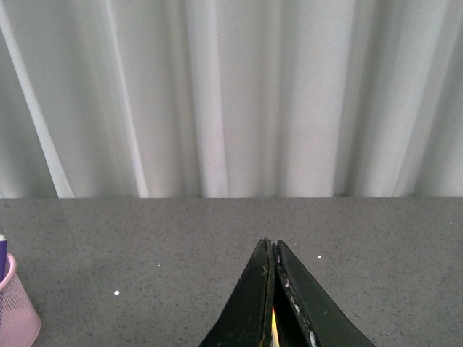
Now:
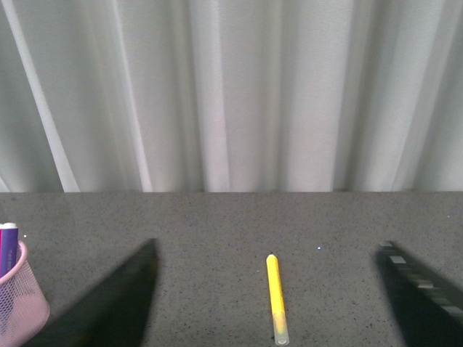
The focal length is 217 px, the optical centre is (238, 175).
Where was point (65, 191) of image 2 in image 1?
[60, 197]
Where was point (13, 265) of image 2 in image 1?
[1, 279]
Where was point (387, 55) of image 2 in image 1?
[388, 58]
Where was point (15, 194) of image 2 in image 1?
[8, 201]
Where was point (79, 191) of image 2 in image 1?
[74, 197]
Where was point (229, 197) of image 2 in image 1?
[227, 203]
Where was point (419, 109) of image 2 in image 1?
[420, 113]
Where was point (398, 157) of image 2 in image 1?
[399, 162]
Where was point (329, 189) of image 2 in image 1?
[329, 195]
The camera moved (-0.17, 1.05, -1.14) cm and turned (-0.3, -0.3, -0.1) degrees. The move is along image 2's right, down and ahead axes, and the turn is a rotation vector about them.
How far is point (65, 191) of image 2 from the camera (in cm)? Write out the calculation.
Match in image 1: (60, 197)
Lens distortion: too large to triangulate
Depth ≈ 54.8 cm
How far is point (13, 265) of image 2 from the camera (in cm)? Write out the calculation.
Match in image 1: (1, 279)
Lens distortion: too large to triangulate
Depth ≈ 24.5 cm
